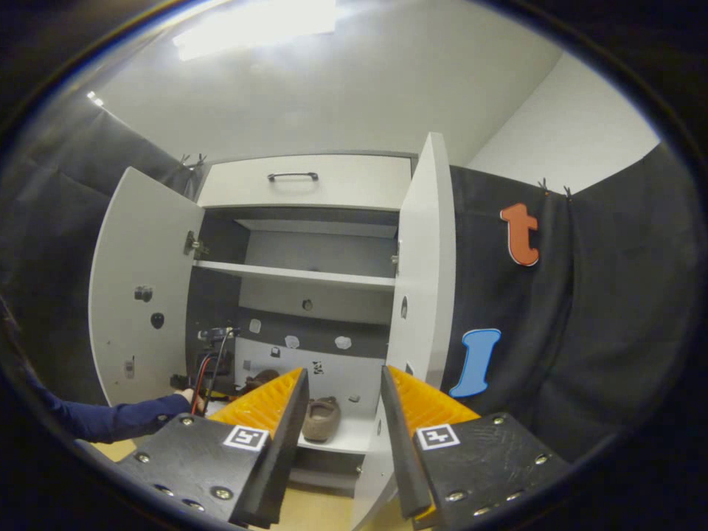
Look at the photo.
Query: What's the z-distance of the resting shoe at x=319, y=417 from the camera in inches? Leave out the unit.
Result: 20.5
Query: Please compute the straight-line distance between the resting shoe at x=319, y=417 and the handle at x=293, y=175. Report lengths in inches. Leave out the unit.
Result: 27.4
Query: Which has the lower depth value, pixel x=299, y=108 or pixel x=445, y=388?
Result: pixel x=445, y=388
Query: Nearer to camera: the handle at x=293, y=175, or pixel x=327, y=365?
Result: handle at x=293, y=175
Query: Estimate depth: pixel x=523, y=219. Report lengths in inches. Leave out the unit.
Result: 27.1
Query: Is pixel x=240, y=127 less than 110in out from the lens?
Result: Yes.
